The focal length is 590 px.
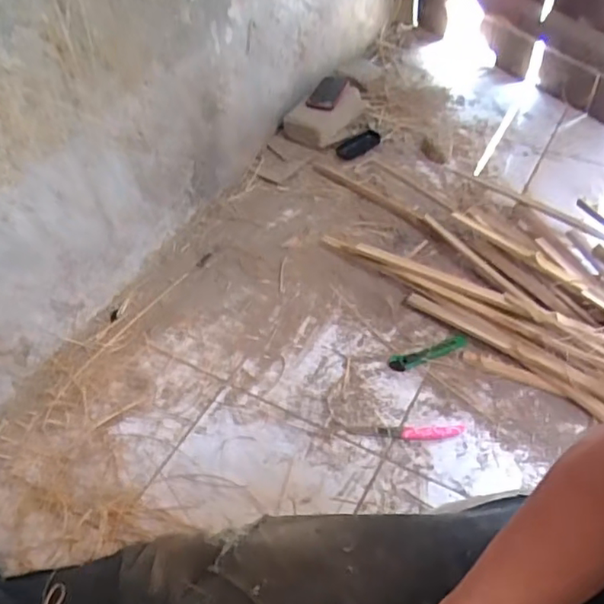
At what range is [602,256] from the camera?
3.267 feet

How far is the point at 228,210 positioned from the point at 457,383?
63.5 cm

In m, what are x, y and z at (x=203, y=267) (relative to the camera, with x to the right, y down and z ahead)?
(-0.196, -0.068, 1.196)

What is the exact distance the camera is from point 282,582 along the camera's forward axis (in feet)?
1.770

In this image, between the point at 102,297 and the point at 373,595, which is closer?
the point at 373,595

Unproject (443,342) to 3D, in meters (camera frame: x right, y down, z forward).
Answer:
(0.248, 0.071, 1.030)

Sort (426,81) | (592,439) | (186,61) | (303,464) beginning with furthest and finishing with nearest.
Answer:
(426,81) > (186,61) > (303,464) > (592,439)

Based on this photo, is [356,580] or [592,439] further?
[356,580]

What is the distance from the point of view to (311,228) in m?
1.253

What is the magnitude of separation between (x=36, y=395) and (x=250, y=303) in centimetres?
40.1

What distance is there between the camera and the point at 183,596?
549 mm

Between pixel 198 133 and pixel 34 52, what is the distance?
1.362 feet

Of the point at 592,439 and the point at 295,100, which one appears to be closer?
the point at 592,439

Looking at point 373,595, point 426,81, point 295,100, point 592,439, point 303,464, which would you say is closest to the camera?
point 592,439

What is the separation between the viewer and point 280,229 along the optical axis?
49.72 inches

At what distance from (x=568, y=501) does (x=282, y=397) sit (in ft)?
2.037

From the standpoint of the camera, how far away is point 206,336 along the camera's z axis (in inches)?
42.82

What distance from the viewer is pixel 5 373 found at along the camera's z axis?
0.990 metres

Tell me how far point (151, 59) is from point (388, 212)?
537mm

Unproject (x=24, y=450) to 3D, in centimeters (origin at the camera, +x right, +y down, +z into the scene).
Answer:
(-43.7, 23.5, 94.3)

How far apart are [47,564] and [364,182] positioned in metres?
0.948

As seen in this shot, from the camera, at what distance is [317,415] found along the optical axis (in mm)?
966

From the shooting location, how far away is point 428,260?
1142mm
